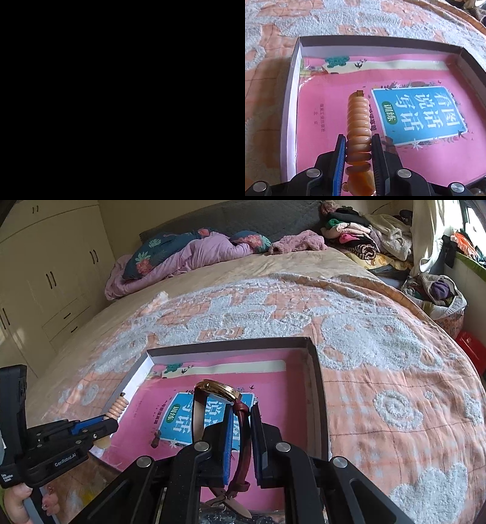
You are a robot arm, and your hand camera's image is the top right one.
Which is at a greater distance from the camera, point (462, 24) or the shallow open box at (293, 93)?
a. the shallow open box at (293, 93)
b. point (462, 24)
b.
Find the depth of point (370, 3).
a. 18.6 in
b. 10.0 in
a.
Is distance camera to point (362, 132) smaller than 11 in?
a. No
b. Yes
b.
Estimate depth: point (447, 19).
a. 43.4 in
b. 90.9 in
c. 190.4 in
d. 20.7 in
d.
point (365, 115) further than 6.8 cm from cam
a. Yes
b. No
a.
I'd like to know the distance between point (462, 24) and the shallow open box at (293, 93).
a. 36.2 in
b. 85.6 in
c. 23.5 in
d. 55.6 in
c.
